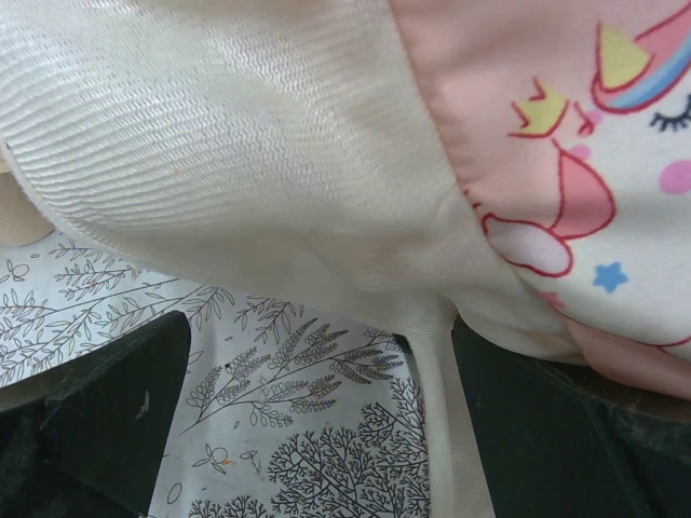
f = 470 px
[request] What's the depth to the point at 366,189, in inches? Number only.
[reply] 3.0
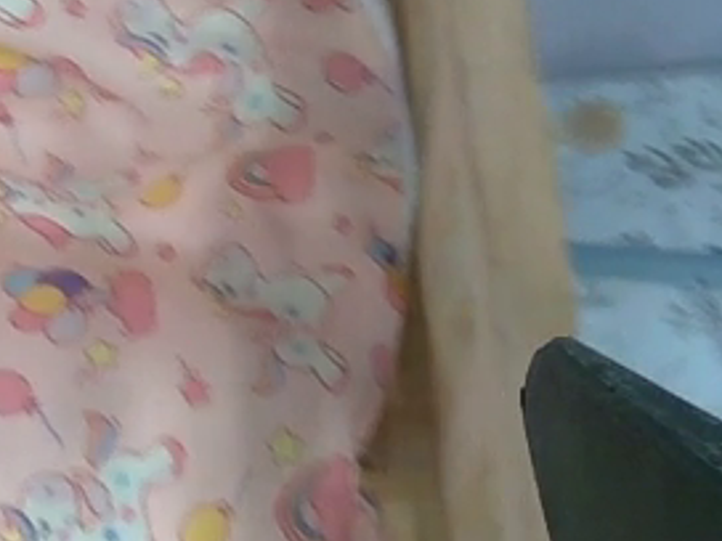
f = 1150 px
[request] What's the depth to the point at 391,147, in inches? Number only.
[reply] 15.4
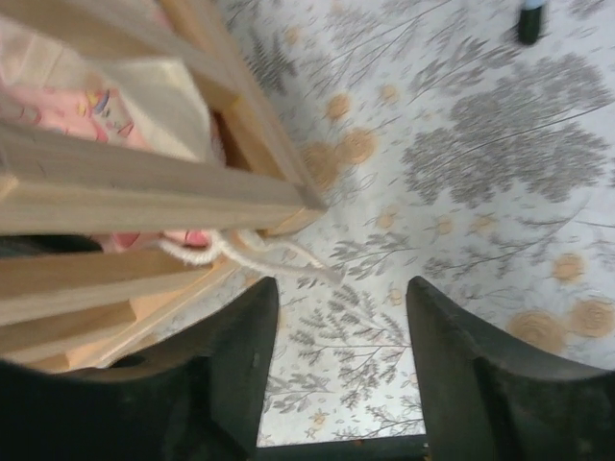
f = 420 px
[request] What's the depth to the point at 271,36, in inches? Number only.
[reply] 15.1
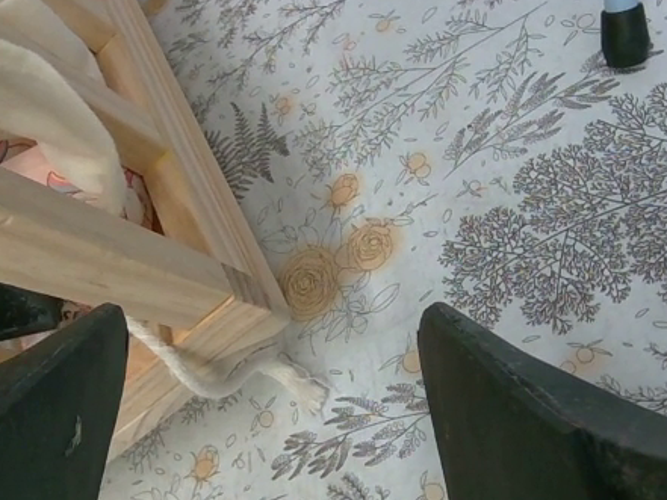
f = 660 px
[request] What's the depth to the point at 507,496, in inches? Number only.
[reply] 3.8
